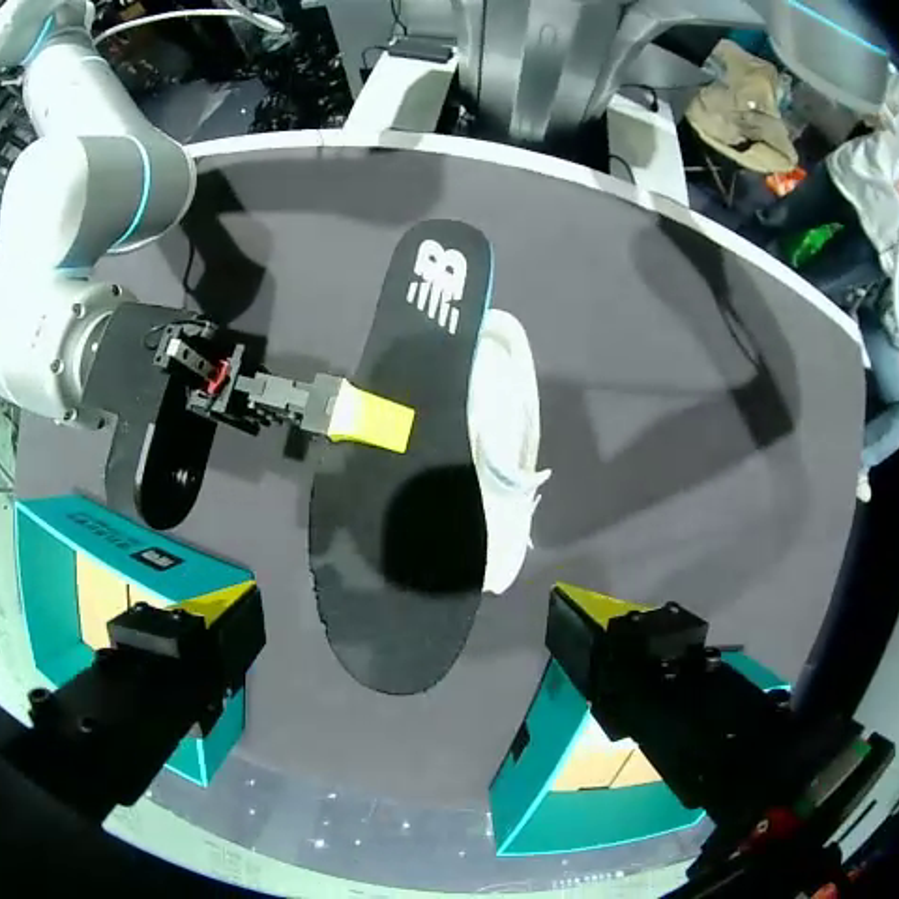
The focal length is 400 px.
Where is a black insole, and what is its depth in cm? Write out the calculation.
Position in the image: (396, 551)
Edges: (324, 455), (470, 458)
Apparent size = √((470 − 324)² + (458 − 455)²) = 146 px
Actual size ≈ 7.1 cm
Depth = focal length × actual size / apparent size = 400 × 7.1 / 146 = 19.5 cm
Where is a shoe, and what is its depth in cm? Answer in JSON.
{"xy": [504, 401], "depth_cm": 35.2}
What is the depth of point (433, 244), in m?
0.21
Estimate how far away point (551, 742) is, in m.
0.34
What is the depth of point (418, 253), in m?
0.21
